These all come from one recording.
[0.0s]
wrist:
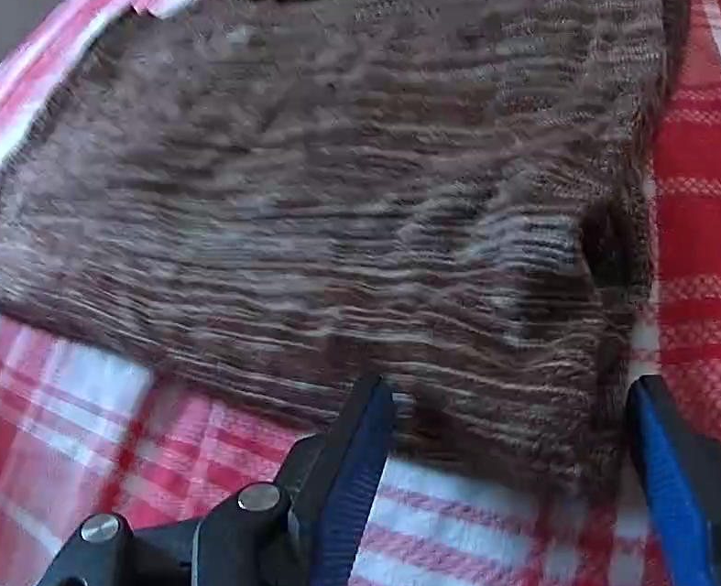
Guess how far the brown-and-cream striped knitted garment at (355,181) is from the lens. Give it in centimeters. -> 20.3 cm
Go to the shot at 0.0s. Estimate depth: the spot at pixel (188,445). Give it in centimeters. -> 17.5 cm
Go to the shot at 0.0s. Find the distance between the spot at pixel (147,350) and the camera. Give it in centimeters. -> 21.0 cm
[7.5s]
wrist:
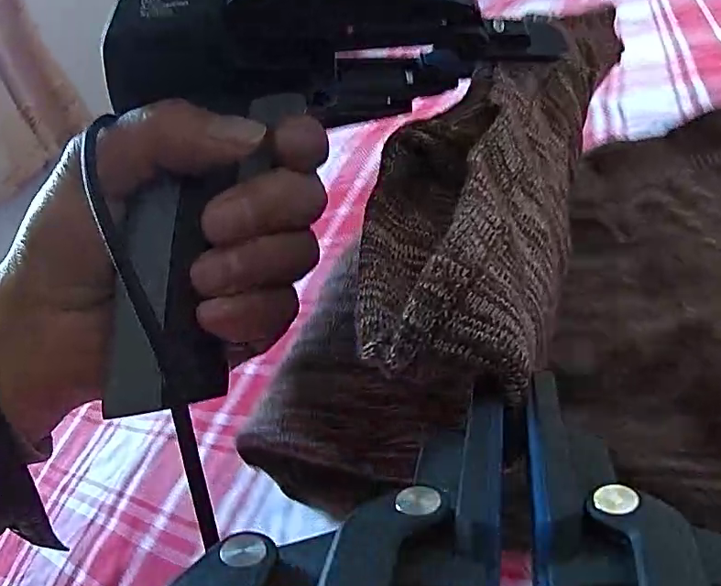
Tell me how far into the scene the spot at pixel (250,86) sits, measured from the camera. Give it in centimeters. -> 16.8 cm
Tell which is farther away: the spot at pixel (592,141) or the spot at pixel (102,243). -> The spot at pixel (592,141)
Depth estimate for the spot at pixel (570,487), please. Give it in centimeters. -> 7.9 cm
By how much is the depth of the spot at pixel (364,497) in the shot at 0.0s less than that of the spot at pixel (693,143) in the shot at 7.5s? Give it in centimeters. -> 16.8 cm
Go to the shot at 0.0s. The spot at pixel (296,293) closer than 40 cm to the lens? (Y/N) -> Y
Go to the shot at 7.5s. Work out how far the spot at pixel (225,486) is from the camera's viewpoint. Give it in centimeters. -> 27.1 cm
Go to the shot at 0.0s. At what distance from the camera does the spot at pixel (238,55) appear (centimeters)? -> 30.3 cm
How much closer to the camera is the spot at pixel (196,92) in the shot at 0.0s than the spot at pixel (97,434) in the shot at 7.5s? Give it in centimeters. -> 6.2 cm
